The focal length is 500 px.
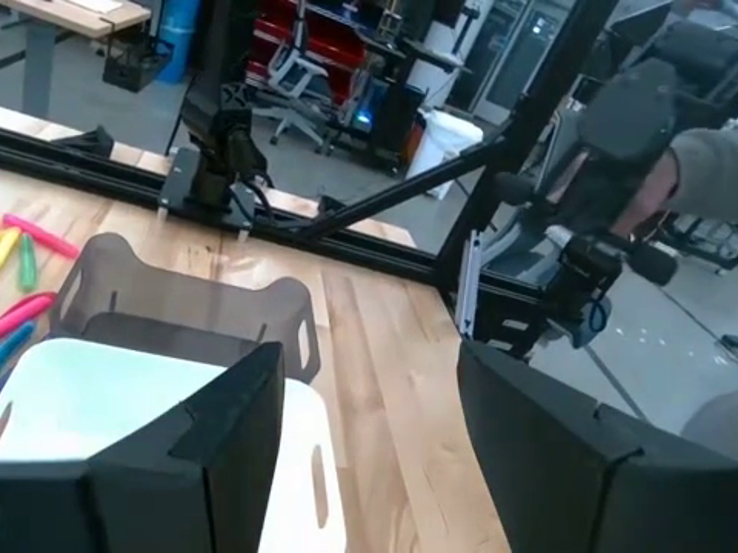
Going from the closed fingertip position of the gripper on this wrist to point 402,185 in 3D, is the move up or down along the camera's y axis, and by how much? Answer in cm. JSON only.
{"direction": "up", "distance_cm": 14.3}

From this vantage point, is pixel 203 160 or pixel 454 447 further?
pixel 203 160

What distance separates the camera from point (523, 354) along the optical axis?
0.859 metres

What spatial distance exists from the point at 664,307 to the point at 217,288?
4.398 meters

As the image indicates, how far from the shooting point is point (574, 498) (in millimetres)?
68

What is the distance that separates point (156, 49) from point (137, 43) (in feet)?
0.738

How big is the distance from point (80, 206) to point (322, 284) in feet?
1.006

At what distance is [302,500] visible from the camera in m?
0.326

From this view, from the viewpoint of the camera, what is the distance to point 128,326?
0.440m

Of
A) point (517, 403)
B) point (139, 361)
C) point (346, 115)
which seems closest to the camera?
point (517, 403)

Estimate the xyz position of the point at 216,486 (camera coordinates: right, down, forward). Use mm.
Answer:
(-19, 26, 59)

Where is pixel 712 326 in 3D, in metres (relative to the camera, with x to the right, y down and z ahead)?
(2.724, 0.400, 4.153)

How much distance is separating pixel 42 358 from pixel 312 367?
0.611 feet

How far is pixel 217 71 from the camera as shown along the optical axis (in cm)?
55.1

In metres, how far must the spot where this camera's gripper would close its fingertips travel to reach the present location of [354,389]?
0.405

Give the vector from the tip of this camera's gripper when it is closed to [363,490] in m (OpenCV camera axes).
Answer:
(-0.006, 0.155, 0.294)

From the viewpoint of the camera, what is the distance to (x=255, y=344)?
49.3cm

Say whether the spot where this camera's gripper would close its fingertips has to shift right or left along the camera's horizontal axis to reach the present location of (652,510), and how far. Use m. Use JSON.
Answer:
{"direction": "right", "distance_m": 0.028}

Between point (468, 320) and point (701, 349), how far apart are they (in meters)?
3.707

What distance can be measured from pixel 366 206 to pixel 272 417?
0.608 meters

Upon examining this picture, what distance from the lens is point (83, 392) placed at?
1.019 feet

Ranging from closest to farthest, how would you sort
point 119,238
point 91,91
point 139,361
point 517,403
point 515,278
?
point 517,403
point 139,361
point 119,238
point 515,278
point 91,91

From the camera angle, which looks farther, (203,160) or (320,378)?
(203,160)

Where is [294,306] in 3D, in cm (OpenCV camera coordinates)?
(-7.2, 2.9, 46.9)

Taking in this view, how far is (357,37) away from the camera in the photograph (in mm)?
3599

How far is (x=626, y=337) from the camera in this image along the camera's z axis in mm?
3294

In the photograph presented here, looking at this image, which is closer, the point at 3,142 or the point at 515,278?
the point at 3,142
